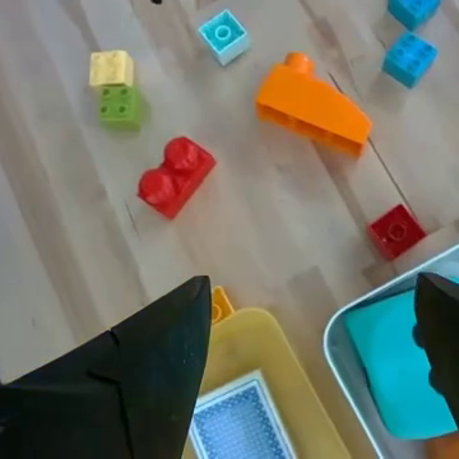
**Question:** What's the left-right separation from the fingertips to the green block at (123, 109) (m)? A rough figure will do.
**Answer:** Close to 0.15 m to the left.

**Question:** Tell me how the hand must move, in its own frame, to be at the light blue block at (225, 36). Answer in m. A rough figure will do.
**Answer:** Move 0.06 m to the left, 0.09 m up and 0.30 m forward.

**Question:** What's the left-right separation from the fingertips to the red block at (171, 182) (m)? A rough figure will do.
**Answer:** Close to 0.10 m to the left.

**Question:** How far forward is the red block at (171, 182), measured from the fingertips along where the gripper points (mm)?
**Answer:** The red block at (171, 182): 220 mm.

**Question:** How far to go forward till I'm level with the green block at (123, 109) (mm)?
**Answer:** 269 mm more.

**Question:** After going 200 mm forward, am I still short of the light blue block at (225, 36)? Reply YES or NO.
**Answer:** YES

